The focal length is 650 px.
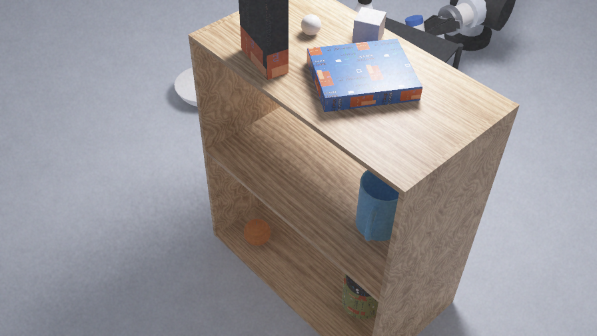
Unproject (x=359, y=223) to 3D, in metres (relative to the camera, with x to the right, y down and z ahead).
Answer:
(0.106, 0.095, 1.125)

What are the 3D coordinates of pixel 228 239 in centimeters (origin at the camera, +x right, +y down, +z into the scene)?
(-15.6, 16.0, 145.4)

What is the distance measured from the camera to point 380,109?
96.1 cm

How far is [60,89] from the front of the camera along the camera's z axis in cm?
182.5

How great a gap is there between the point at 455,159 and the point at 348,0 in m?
1.374

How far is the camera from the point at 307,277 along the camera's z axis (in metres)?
1.386

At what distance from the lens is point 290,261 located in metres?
1.414

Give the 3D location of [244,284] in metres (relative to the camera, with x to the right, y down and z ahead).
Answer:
(-0.114, 0.248, 1.382)

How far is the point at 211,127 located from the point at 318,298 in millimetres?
419

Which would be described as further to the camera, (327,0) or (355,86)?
(327,0)

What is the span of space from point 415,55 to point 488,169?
0.218 metres

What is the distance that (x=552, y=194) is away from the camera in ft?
5.165

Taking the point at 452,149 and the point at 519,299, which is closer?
the point at 452,149

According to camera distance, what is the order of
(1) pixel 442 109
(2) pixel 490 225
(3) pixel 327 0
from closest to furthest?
(1) pixel 442 109 < (3) pixel 327 0 < (2) pixel 490 225

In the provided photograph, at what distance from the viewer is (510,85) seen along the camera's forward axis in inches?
73.38

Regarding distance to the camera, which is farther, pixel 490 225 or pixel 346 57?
pixel 490 225

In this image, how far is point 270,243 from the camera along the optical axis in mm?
1447

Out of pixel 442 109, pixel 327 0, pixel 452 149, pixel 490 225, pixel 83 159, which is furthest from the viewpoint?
pixel 83 159

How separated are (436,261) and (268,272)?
41.5 centimetres

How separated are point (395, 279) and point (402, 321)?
0.626 feet

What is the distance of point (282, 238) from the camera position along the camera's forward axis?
1.458 meters

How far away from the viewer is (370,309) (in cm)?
128.7

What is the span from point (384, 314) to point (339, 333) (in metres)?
0.245
